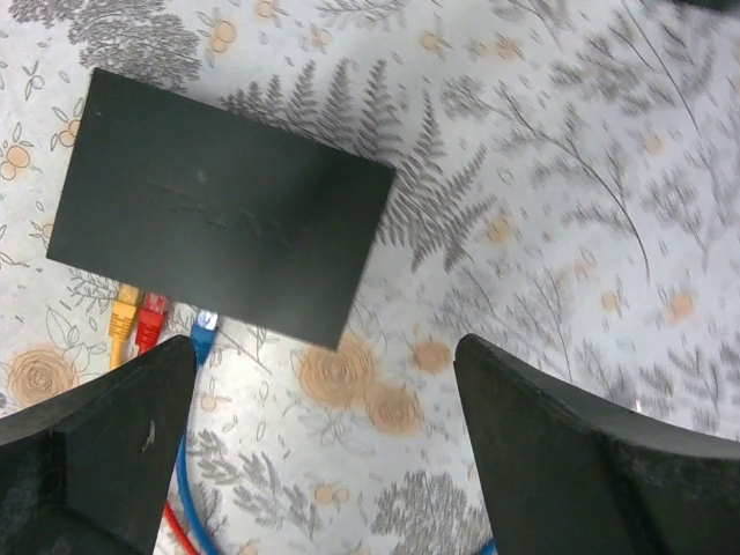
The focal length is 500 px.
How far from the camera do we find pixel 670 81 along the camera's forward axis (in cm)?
28.4

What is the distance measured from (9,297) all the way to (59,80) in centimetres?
12.5

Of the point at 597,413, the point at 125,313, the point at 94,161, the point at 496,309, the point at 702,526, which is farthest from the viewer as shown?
the point at 496,309

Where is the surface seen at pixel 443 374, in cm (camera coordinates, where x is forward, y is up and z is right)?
(29.5, -5.6, 4.2)

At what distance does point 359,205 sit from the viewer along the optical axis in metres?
0.253

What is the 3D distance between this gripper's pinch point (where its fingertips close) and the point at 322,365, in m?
0.144

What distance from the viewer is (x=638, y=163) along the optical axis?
289 mm

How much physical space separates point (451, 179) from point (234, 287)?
0.132 metres

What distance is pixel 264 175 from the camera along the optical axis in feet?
0.808

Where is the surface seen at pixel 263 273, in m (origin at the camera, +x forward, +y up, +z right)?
(0.253, 0.002, -0.055)

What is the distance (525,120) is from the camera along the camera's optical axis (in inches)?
11.02

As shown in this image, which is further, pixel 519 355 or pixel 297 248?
pixel 519 355

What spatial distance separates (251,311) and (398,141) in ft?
0.397

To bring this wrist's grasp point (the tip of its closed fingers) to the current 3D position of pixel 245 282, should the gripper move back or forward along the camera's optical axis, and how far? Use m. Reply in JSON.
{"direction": "forward", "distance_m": 0.104}

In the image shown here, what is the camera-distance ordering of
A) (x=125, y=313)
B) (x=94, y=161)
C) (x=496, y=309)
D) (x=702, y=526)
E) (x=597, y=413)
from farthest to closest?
(x=496, y=309) → (x=125, y=313) → (x=94, y=161) → (x=597, y=413) → (x=702, y=526)

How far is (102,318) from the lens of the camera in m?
0.273

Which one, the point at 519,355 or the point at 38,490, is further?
the point at 519,355

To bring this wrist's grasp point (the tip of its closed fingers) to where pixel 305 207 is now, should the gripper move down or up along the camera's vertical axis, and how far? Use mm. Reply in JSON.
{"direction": "up", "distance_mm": 55}

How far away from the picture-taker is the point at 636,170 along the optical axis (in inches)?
11.39

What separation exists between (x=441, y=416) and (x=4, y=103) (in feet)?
0.988

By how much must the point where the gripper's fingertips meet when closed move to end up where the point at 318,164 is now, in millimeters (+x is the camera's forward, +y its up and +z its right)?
(100, 76, -12)

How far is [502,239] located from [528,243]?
0.015 metres

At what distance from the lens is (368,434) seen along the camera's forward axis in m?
0.297

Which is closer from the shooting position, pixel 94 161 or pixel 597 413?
pixel 597 413

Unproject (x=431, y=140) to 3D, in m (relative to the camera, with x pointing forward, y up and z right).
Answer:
(0.277, 0.075, 0.033)

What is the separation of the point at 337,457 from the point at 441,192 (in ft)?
0.544

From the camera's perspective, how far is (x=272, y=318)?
257mm
